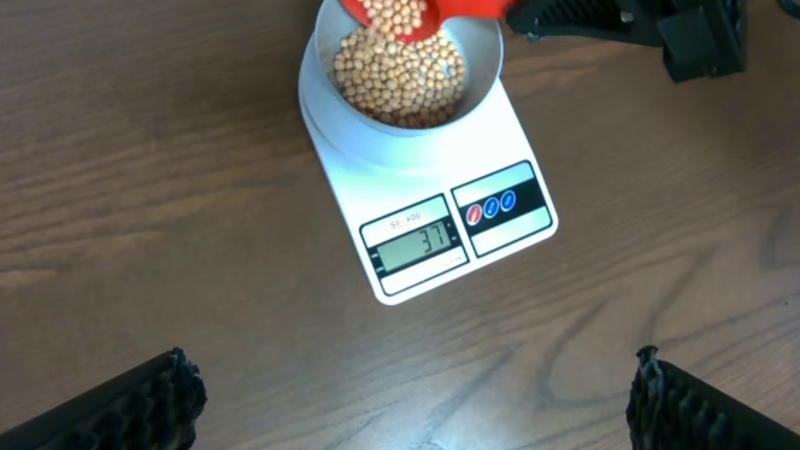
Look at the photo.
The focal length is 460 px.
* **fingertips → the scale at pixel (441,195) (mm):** 254
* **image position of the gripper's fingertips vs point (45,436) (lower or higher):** higher
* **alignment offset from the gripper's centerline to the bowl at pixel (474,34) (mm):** right: 38, up: 48
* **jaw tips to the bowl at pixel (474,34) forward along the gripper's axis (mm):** 274
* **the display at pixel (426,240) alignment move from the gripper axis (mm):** right: 5, down: 90
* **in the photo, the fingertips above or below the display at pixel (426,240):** below
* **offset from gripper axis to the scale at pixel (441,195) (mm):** right: 16, down: 61
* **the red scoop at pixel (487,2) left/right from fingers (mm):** right: 36
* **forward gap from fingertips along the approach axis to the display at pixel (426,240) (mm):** 228
